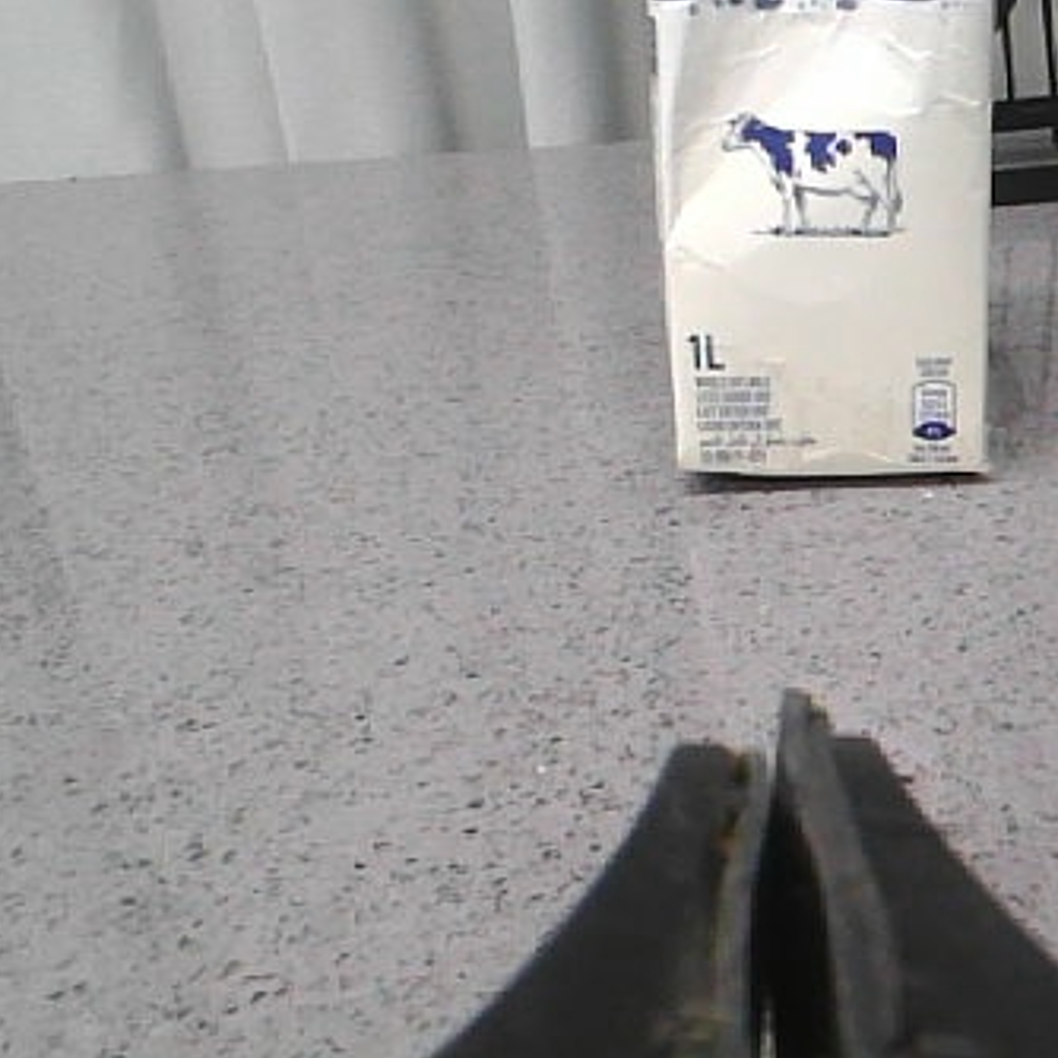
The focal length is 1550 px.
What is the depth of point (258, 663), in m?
0.315
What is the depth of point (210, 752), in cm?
28.5
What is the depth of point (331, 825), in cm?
26.1
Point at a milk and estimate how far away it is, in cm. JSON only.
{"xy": [818, 7], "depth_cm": 32.1}
